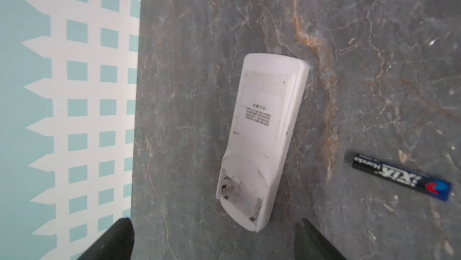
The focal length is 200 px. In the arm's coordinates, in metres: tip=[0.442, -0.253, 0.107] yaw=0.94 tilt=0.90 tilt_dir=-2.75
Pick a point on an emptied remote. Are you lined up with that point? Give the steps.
Emptied remote: pixel (261, 136)
Spot straight below the gripper: (301, 178)
Error right in the image: about -0.027 m
Error up in the image: about 0.032 m
Image right, in the arm's axes = (cos(yaw), sin(yaw)) = (cos(0.94), sin(0.94)) = (0.590, 0.808)
Image up, in the arm's axes = (-sin(yaw), cos(yaw)) = (-0.808, 0.590)
Move = error right * image right + error up * image up = -0.027 * (0.590, 0.808) + 0.032 * (-0.808, 0.590) = (-0.042, -0.003) m
Target = tip + move = (0.442, -0.253) + (-0.042, -0.003) = (0.400, -0.256) m
Distance to move = sqrt((-0.042)^2 + (-0.003)^2) = 0.042 m
Lined up (within 0.02 m)? 0.042 >= 0.02, so no
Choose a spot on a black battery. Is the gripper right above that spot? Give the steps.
Black battery: pixel (402, 176)
Spot straight below the gripper: (301, 178)
Error right in the image: about 0.061 m
Error up in the image: about 0.018 m
Image right, in the arm's axes = (cos(yaw), sin(yaw)) = (cos(0.94), sin(0.94)) = (0.590, 0.808)
Image up, in the arm's axes = (-sin(yaw), cos(yaw)) = (-0.808, 0.590)
Move = error right * image right + error up * image up = 0.061 * (0.590, 0.808) + 0.018 * (-0.808, 0.590) = (0.021, 0.060) m
Target = tip + move = (0.442, -0.253) + (0.021, 0.060) = (0.463, -0.193) m
Distance to move = sqrt(0.021^2 + 0.060^2) = 0.064 m
Lined up (within 0.02 m)? 0.064 >= 0.02, so no
